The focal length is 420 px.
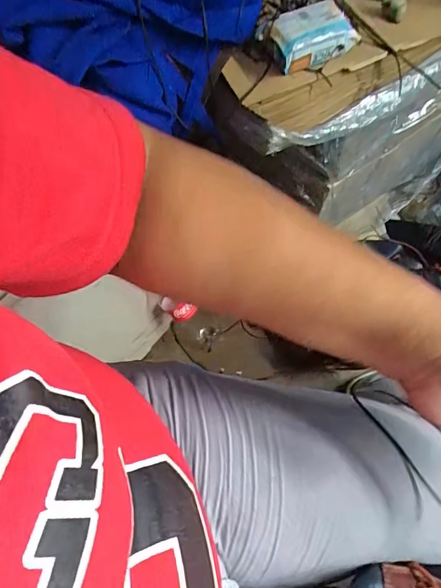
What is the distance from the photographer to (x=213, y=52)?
16.38 inches

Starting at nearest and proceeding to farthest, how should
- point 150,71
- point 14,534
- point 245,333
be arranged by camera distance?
point 14,534, point 150,71, point 245,333

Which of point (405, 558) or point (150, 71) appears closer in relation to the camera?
point (405, 558)

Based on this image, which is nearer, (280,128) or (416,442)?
(416,442)

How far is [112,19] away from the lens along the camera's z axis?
387mm

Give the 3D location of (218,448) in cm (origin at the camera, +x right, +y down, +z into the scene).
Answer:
(-0.1, 10.9, 29.4)

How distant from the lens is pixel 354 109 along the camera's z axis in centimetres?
46.1

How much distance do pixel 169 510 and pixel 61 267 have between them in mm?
126

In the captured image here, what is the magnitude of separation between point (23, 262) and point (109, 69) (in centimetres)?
27.6

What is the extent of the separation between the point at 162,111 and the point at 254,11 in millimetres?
150

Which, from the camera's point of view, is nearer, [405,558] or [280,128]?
[405,558]

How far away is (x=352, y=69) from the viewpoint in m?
0.437

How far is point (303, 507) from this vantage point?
28.2cm

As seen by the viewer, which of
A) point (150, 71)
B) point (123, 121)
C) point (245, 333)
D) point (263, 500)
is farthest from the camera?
point (245, 333)

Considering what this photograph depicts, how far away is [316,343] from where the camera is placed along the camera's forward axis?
257 mm

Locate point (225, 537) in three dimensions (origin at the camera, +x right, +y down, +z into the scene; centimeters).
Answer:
(0.3, 16.7, 28.4)

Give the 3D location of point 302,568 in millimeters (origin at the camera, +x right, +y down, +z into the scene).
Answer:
(58, 195, 293)

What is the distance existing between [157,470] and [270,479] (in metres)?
0.108

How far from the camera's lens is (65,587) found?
0.116 metres

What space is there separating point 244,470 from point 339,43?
0.401 m

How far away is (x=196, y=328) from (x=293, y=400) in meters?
0.487

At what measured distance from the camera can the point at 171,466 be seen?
0.724 feet

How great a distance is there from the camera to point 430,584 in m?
0.291
